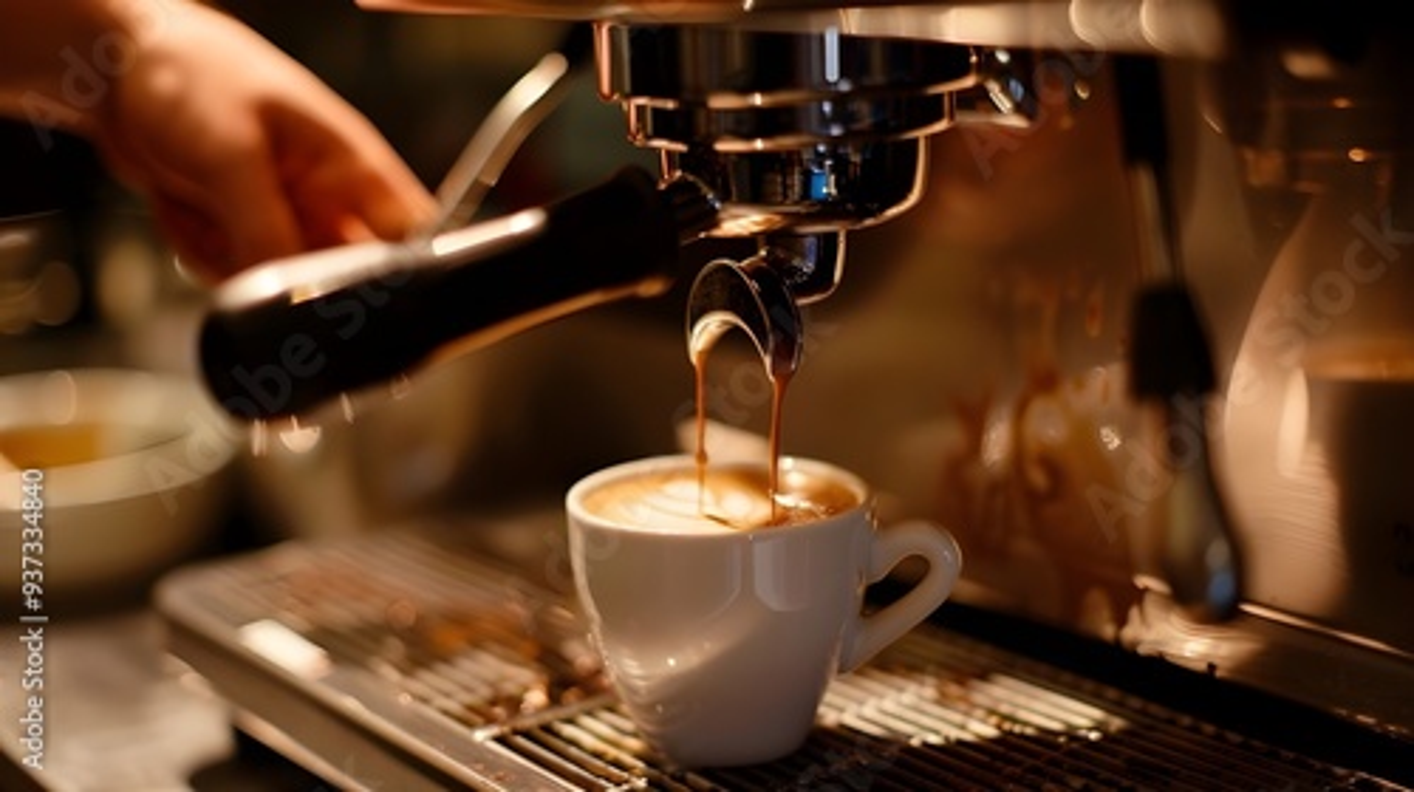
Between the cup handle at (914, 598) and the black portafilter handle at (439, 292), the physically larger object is the black portafilter handle.
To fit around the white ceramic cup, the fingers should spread 6.8 cm.
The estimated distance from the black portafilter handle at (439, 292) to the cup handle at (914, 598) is 16.9 cm.
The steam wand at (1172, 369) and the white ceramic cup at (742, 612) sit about 12.4 cm from each other.
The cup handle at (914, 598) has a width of 1.9 cm.
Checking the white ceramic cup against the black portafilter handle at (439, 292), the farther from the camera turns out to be the white ceramic cup.
